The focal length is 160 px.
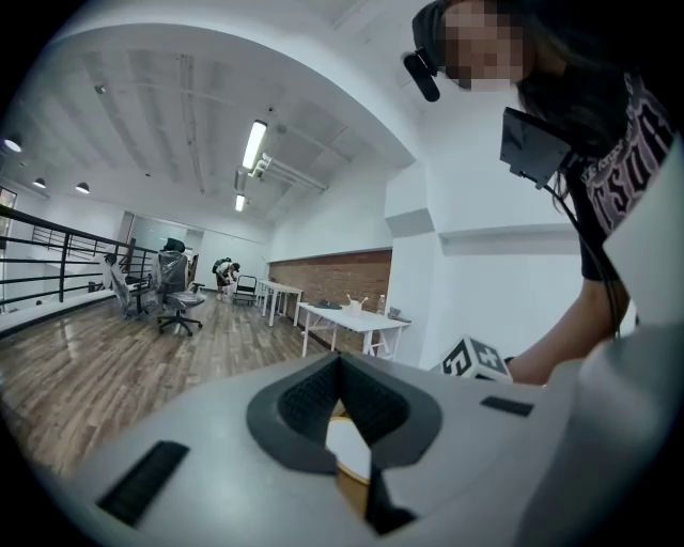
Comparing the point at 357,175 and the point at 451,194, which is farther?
the point at 357,175

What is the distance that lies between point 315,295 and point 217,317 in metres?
1.916

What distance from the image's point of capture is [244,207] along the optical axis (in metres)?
4.493

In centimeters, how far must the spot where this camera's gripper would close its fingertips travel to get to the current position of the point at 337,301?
219.2

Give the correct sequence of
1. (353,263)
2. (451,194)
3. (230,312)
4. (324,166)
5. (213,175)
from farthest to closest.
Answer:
(213,175), (230,312), (324,166), (353,263), (451,194)

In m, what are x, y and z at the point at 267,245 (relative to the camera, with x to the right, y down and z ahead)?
(-2.549, -1.006, 5.439)

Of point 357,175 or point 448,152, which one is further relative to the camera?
point 357,175

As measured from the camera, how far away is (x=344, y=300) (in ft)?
7.047

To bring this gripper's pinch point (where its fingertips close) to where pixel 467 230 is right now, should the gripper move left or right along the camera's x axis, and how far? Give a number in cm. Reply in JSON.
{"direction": "right", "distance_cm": 91.9}

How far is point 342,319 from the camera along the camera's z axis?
1.010 meters

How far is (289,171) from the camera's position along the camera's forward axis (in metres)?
2.524

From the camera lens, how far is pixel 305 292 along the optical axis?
313.4 cm

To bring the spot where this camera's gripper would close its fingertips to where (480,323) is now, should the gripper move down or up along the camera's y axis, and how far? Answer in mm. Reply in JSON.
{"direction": "down", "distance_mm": 306}

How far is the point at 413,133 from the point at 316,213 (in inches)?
85.73

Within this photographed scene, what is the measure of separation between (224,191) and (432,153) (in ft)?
18.658

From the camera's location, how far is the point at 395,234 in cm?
142.3

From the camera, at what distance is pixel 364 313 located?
138.0 centimetres

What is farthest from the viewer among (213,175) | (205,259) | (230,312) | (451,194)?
(205,259)

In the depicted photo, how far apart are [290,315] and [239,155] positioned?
3.863m

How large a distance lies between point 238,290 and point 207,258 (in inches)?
70.85

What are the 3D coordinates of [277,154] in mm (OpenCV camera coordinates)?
(-1220, -2357, 2648)

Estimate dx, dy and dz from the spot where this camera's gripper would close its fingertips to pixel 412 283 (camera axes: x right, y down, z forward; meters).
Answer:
(0.585, 0.032, 1.135)

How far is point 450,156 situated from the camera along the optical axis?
1076 mm

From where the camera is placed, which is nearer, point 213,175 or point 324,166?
point 324,166

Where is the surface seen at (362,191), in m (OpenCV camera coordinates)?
(0.318, -1.097, 2.017)

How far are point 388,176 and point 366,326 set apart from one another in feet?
4.598

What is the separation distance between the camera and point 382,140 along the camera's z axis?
1050 millimetres
